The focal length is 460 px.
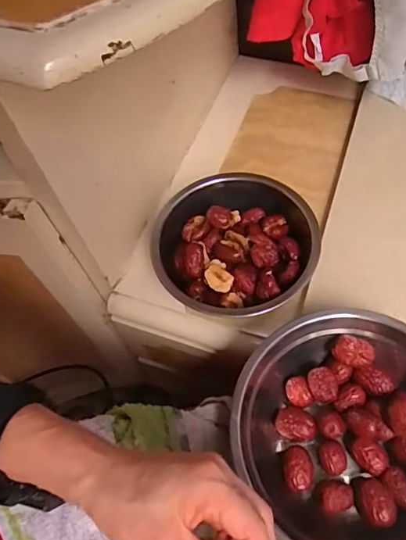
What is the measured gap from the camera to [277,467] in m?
0.403

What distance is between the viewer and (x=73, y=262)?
18.75 inches

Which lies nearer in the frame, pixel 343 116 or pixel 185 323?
pixel 185 323

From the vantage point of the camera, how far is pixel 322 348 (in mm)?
420

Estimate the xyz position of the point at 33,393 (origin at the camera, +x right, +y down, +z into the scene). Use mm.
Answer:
(-113, 82, 326)

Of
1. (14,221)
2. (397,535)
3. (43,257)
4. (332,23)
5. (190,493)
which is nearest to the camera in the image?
(190,493)

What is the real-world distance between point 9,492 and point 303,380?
0.236m

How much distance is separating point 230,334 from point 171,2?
0.321 meters

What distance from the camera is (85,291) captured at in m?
0.527

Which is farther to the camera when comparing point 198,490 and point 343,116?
point 343,116

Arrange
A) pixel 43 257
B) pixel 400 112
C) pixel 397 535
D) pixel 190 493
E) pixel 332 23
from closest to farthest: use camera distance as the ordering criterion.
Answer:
pixel 190 493 → pixel 397 535 → pixel 43 257 → pixel 332 23 → pixel 400 112

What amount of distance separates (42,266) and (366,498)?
1.146ft

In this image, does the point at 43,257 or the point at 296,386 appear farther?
the point at 43,257

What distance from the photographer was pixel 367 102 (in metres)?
0.609

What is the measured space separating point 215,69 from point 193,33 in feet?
0.314

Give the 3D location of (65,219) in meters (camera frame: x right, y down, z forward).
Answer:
(-0.120, -0.046, 0.417)

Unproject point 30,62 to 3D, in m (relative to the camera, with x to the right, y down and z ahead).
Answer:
(-0.083, -0.102, 0.227)

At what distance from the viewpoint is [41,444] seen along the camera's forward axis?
0.970 feet

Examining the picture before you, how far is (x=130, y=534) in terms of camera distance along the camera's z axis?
0.265m

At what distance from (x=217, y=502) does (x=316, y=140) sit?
472 millimetres

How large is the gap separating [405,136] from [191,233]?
322mm

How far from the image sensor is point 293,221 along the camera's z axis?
1.660 feet

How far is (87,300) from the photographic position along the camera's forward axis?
1.774 ft
